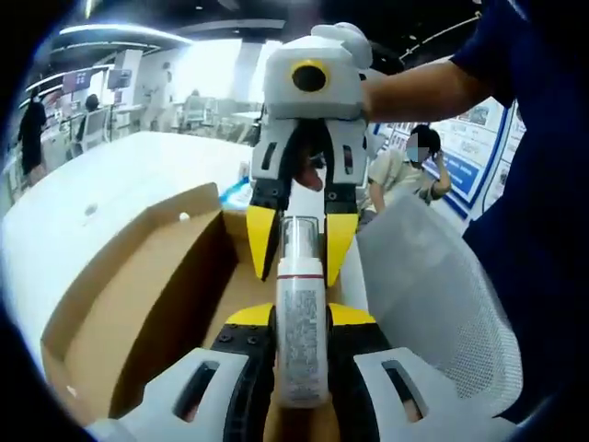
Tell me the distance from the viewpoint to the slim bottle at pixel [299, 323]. About 8.9 cm.
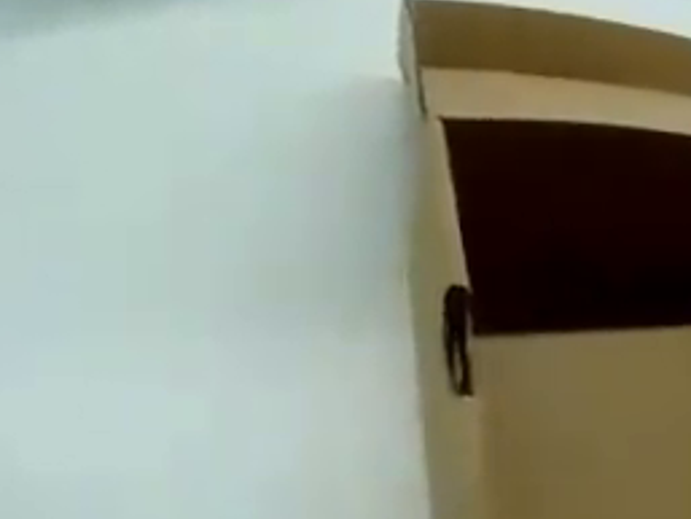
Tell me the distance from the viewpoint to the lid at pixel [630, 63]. About 28.8 cm.
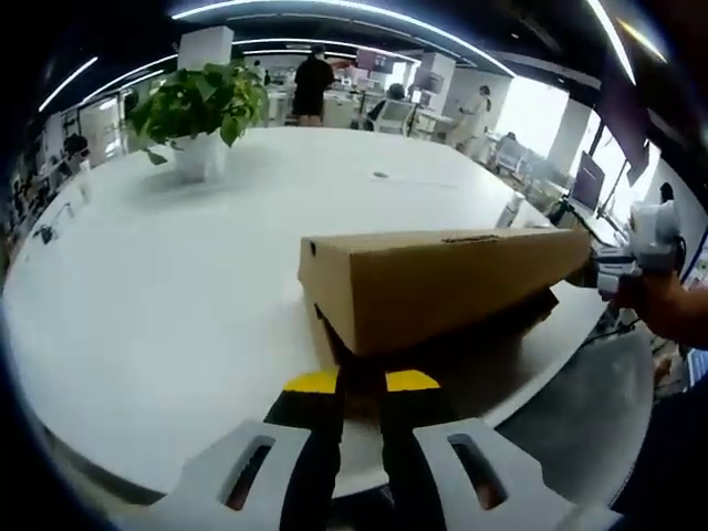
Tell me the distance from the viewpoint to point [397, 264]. About 8.5 cm.
